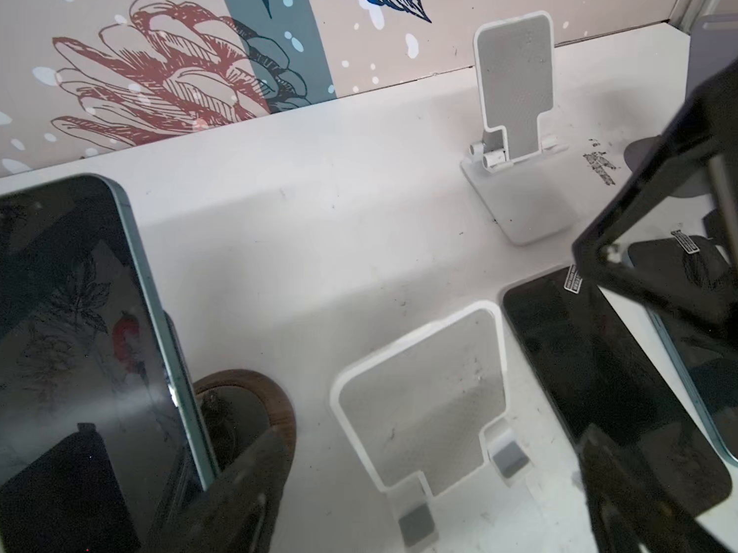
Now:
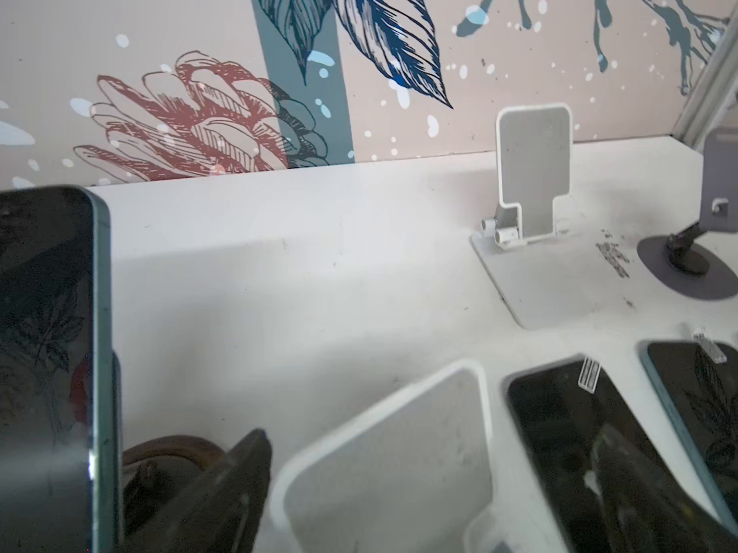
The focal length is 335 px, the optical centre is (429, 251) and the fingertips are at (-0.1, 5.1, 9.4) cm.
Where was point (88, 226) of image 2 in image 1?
[112, 208]
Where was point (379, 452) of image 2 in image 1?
[410, 367]
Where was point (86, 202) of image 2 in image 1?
[104, 187]
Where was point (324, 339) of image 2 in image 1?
[336, 277]
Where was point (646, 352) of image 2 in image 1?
[626, 252]
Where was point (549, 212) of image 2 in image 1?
[533, 130]
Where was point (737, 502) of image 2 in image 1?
[702, 370]
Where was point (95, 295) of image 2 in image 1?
[137, 267]
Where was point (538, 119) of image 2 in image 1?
[516, 33]
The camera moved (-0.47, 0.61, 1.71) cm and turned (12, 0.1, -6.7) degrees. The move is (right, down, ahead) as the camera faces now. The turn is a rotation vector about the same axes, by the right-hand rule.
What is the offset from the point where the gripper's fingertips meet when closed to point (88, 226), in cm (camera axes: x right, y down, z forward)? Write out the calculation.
Same point in image 1: (112, 208)
Lens distortion: small
With the camera's turn undone = (112, 208) rotated by (-12, -0.1, 6.7) degrees = (119, 242)
Parallax in x = 119 - 88 = 31 px
Pixels from centre = 119 - 429 = -310 px
Depth = (focal length * move right - pixels from centre * move ahead) / parallax = (335 * (-0.47) - (-310) * 1.71) / 31 = (-157.45 - (-530.1)) / 31 = 372.65 / 31 = 12.0 cm
Right of the camera = (x - centre x) * depth / focal length = (88 - 429) * 12.0 / 335 = -12.2 cm
Down from the camera = (y - centre y) * depth / focal length = (226 - 251) * 12.0 / 335 = -0.9 cm
Offset = (right, down, depth) - fingertips = (-12.2, -0.9, 12.0) - (-0.1, 5.1, 9.4) = (-12.1, -6.0, 2.6) cm
Between the fingers? no
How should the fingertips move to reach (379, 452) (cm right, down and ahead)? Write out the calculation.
Same point in image 1: (410, 367)
Lens distortion: small, but non-square pixels can throw off triangulation
Depth by eye ≈ 8.6 cm
Right of the camera ≈ -1.3 cm
Down from the camera ≈ 4.8 cm
Offset = (right, down, depth) - fingertips = (-1.3, 4.8, 8.6) - (-0.1, 5.1, 9.4) = (-1.2, -0.3, -0.8) cm
Between the fingers? yes
